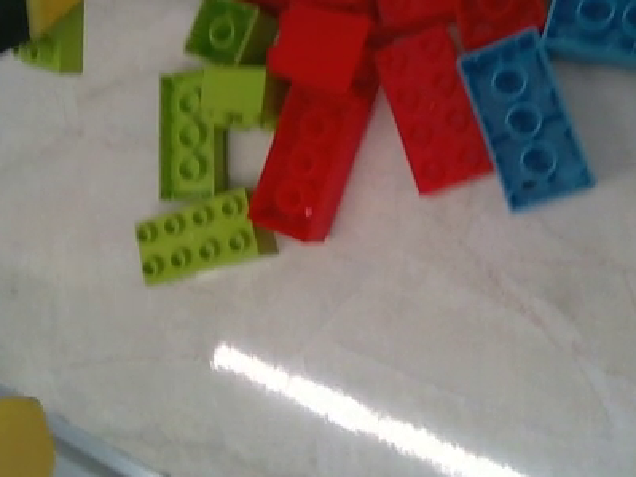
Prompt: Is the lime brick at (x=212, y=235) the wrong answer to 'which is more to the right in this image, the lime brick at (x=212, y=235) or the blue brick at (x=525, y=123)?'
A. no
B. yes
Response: B

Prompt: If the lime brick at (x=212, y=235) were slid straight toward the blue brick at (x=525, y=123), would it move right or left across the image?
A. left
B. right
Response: B

